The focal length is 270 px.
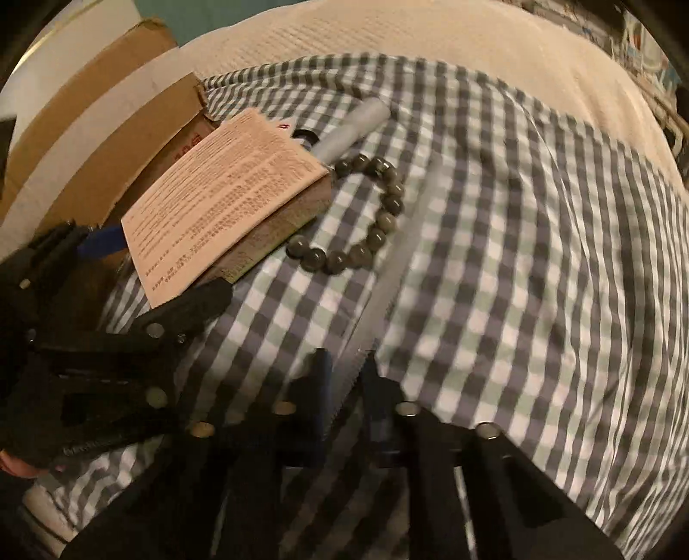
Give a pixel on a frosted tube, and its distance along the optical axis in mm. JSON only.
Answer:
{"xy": [352, 125], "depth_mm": 153}

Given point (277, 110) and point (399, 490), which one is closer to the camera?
point (399, 490)

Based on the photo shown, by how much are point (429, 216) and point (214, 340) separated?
0.13 meters

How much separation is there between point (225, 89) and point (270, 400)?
376 mm

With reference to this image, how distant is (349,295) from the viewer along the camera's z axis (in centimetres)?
12.3

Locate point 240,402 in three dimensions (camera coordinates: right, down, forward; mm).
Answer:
(-47, 53, 111)

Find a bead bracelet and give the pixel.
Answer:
[366, 210]

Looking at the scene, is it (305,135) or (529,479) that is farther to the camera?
(305,135)

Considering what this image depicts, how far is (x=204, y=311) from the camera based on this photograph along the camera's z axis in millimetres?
108

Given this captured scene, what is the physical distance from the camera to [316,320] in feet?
0.40

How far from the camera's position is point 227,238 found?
103 millimetres

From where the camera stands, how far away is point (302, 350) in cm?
11.7

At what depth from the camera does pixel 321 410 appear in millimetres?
73

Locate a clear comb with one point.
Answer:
[401,240]

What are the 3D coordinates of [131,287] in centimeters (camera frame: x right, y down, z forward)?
(-15.2, -0.2, 14.9)

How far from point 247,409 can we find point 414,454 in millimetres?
82

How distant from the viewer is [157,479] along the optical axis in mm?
40

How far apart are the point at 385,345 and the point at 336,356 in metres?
0.02

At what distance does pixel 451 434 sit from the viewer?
63 millimetres

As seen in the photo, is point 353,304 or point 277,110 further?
point 277,110
